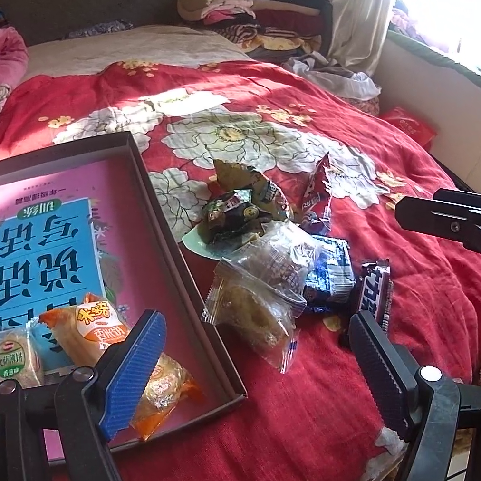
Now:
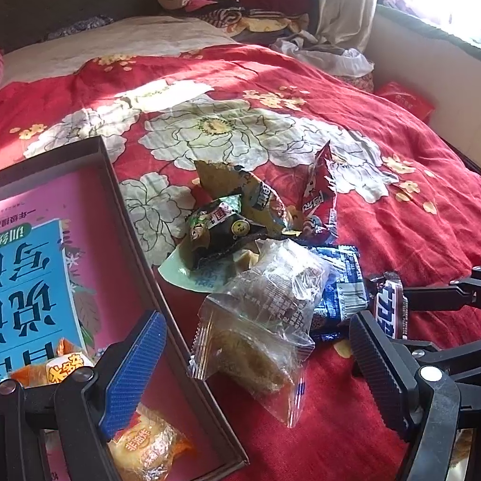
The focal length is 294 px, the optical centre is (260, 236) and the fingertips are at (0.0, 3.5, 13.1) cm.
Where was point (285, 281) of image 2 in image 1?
[285, 248]
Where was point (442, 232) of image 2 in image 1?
[426, 237]
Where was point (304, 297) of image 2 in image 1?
[300, 263]
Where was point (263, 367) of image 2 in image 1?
[263, 321]
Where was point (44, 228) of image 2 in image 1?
[74, 205]
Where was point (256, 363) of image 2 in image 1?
[258, 318]
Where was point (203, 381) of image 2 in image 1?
[213, 326]
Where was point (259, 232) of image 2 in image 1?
[266, 217]
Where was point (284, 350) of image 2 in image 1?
[281, 306]
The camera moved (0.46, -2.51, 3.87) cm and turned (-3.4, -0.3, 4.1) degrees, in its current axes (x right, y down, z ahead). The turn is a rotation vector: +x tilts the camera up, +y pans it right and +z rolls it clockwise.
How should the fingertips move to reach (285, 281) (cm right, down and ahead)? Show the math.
In image 1: (285, 248)
Lens distortion: small
Corrected for the turn = (285, 248) rotated by (3.4, 0.3, -4.1) degrees = (287, 229)
Disparity in y = 229 − 281 = -52 px
Pixels from centre = 229 − 236 = -7 px
Depth = (focal length × move down − pixels from centre × move ahead) / disparity = (294 × (-2.51) − (-7) × 3.87) / (-52) = (-737.94 − (-27.09)) / (-52) = -710.85 / (-52) = 13.7 cm
Right of the camera = (x − centre x) × depth / focal length = (285 − 260) × 13.7 / 294 = 1.2 cm
Down from the camera = (y − centre y) × depth / focal length = (281 − 236) × 13.7 / 294 = 2.1 cm
From the fingertips = (right, down, depth) − fingertips = (1.2, 2.1, 13.7) − (0.0, 3.5, 13.1) = (1.2, -1.4, 0.6) cm
Between the fingers? maybe
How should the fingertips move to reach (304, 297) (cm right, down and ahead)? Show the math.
In image 1: (300, 263)
Lens distortion: small
Corrected for the turn = (300, 263) rotated by (3.4, 0.3, -4.1) degrees = (303, 243)
Disparity in y = 243 − 297 = -54 px
Pixels from centre = 243 − 236 = 7 px
Depth = (focal length × move down − pixels from centre × move ahead) / disparity = (294 × (-2.51) − 7 × 3.87) / (-54) = (-737.94 − 27.09) / (-54) = -765.03 / (-54) = 14.2 cm
Right of the camera = (x − centre x) × depth / focal length = (304 − 260) × 14.2 / 294 = 2.1 cm
Down from the camera = (y − centre y) × depth / focal length = (297 − 236) × 14.2 / 294 = 2.9 cm
From the fingertips = (right, down, depth) − fingertips = (2.1, 2.9, 14.2) − (0.0, 3.5, 13.1) = (2.1, -0.6, 1.1) cm
Between the fingers? maybe
